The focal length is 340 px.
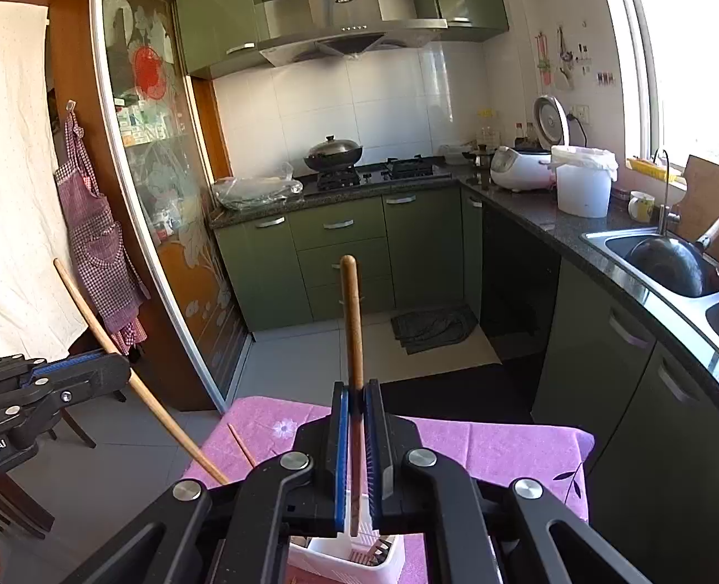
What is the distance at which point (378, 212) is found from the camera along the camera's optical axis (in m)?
1.662

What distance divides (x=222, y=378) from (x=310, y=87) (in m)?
1.745

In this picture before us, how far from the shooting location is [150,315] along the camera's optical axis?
1.239m

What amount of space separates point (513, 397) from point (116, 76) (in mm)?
2099

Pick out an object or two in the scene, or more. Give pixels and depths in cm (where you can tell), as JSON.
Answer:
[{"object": "pink cloth", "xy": [492, 445], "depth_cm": 43.0}, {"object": "darker wooden chopstick", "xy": [352, 312]}, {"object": "stove", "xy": [370, 170], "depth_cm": 189.9}, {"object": "white slotted utensil basket", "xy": [381, 573], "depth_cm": 20.0}]

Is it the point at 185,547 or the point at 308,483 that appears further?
the point at 308,483

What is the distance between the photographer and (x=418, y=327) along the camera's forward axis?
6.199 ft

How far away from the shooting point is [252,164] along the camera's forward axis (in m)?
2.008

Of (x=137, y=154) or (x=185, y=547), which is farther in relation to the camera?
(x=137, y=154)

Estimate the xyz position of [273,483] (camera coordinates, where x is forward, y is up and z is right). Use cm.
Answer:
(6.9, -4.4, -2.0)

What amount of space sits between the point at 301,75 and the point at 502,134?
1275 mm

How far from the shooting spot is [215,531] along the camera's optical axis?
0.202ft

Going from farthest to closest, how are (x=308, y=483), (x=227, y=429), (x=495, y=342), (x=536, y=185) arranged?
(x=495, y=342) > (x=536, y=185) > (x=227, y=429) > (x=308, y=483)

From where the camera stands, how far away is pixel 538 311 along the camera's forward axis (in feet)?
3.355

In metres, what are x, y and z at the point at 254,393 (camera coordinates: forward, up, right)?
(1.638, -0.514, -0.539)

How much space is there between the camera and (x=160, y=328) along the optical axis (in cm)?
126.9

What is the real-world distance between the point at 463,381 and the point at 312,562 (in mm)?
1362

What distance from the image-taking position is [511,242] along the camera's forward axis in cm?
116.3
